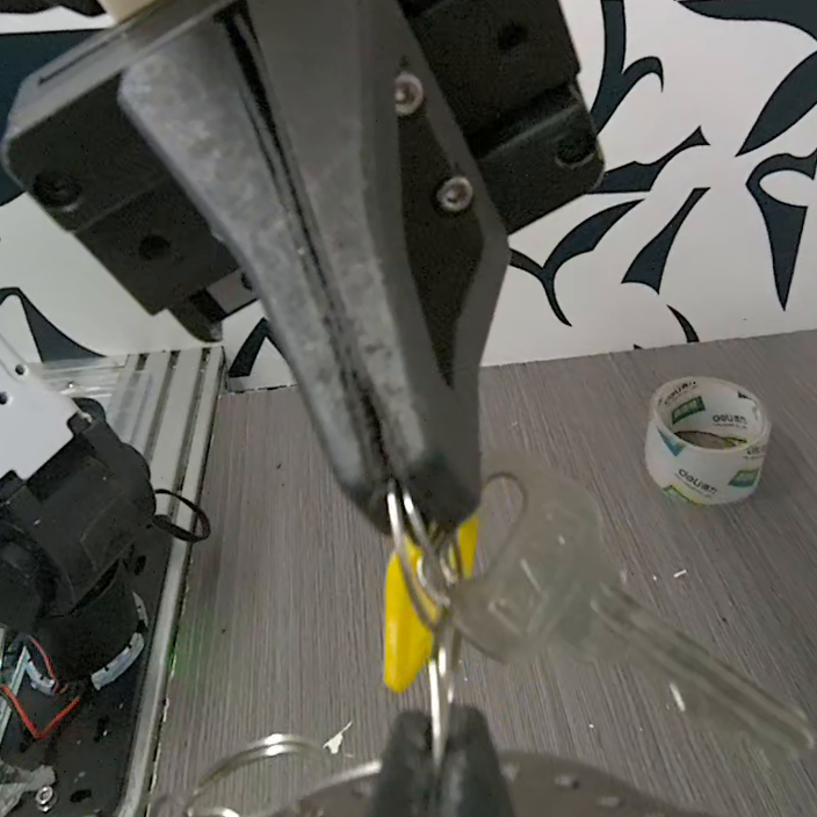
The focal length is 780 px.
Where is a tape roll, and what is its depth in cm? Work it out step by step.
Position in the image: (723, 406)
Edges: (696, 504), (715, 380)
Size in the image = √((715 − 696)² + (504 − 380)²) = 125 px
Real size ≈ 10.0 cm
Distance from the camera = focal length × real size / size in the image = 780 × 10.0 / 125 = 62.4 cm
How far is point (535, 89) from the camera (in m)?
0.155
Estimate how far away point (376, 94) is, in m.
0.111
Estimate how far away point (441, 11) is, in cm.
14.2
